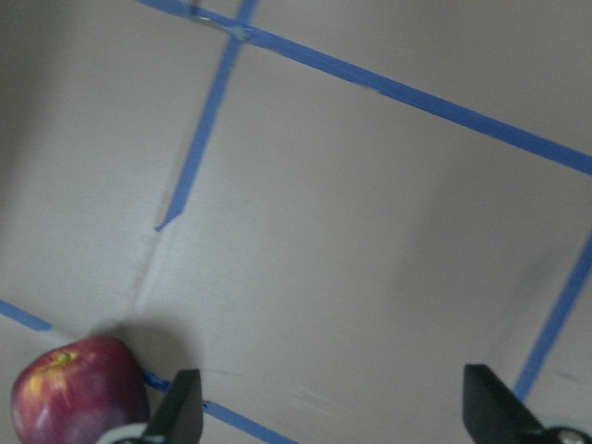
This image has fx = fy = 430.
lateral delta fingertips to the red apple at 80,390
14.2 cm to the left
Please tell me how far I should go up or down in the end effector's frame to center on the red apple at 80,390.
5.4 cm down
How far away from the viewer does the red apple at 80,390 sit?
25.7 cm
